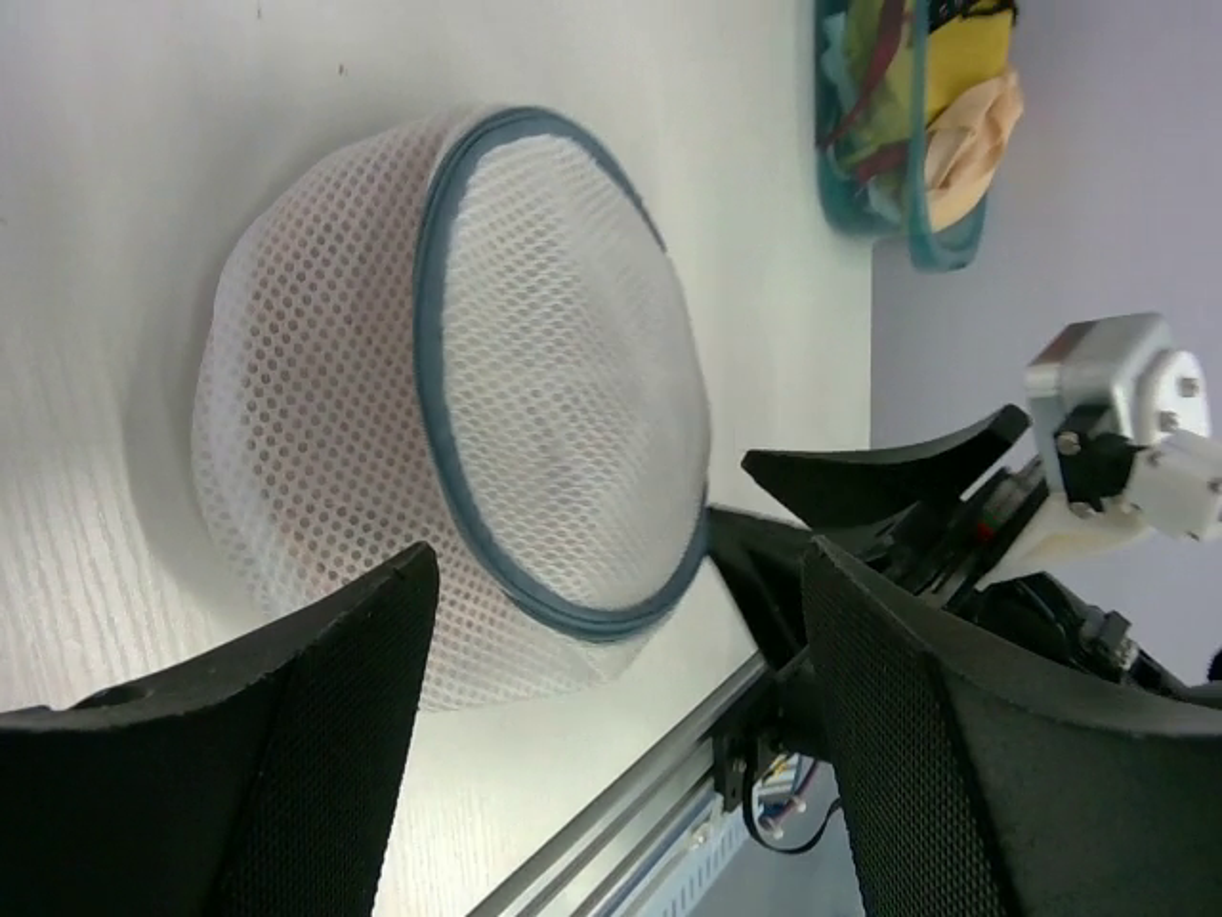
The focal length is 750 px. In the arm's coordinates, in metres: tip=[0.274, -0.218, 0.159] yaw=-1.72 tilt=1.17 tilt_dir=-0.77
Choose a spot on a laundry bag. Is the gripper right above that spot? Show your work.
Laundry bag: pixel (451, 363)
Where the gripper would land: (357, 526)
Error right in the picture ≈ 0.006 m
Error up in the picture ≈ 0.041 m
Picture right, in the arm's axes = (cos(yaw), sin(yaw)) = (cos(-1.72), sin(-1.72)) = (-0.149, -0.989)
Picture up, in the arm's axes = (-sin(yaw), cos(yaw)) = (0.989, -0.149)
Move = error right * picture right + error up * picture up = 0.006 * (-0.149, -0.989) + 0.041 * (0.989, -0.149) = (0.040, -0.012) m
Goal = tip + move = (0.274, -0.218) + (0.040, -0.012) = (0.314, -0.230) m
Length of the move = sqrt(0.040^2 + (-0.012)^2) = 0.042 m
Lined up (within 0.02 m)? 0.042 >= 0.02, so no
